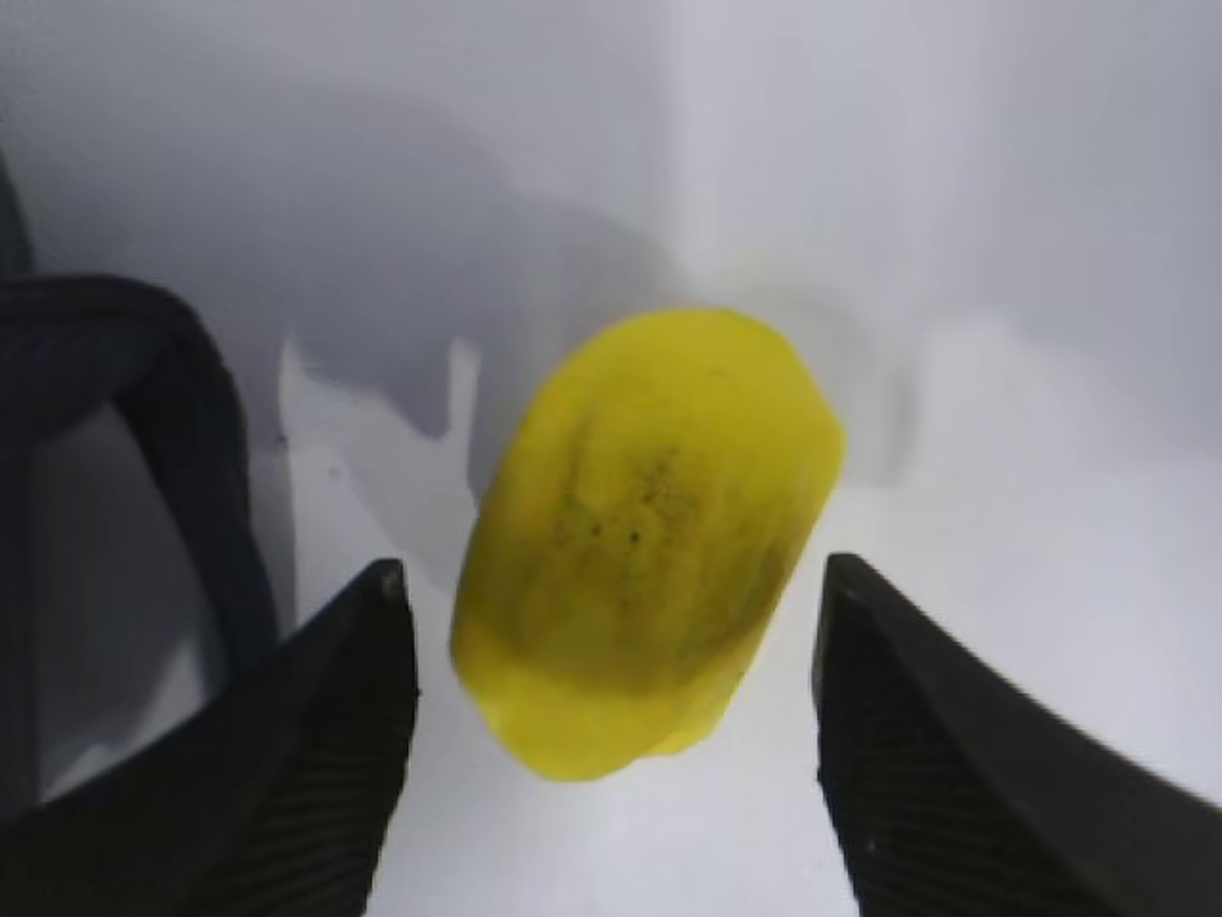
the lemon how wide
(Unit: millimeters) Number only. 40
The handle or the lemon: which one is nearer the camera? lemon
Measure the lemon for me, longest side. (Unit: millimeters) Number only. 67
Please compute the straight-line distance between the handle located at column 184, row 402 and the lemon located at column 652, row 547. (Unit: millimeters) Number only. 92
